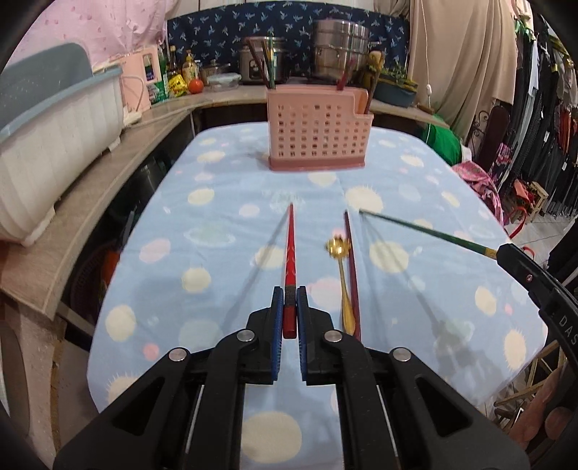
How far do you reckon the spot at (466, 315) is from the spot at (322, 345), in cm? Digits only.
=> 24.5
Which object has the greater depth, the spot at (236, 153) or the spot at (407, 232)?
=> spot at (236, 153)
What's the camera-distance offset of the spot at (394, 224) beyond the spot at (322, 345), in cm? Digits only.
=> 22.5
Which lies at the greater depth: the spot at (466, 315) or the spot at (247, 180)?
=> spot at (247, 180)
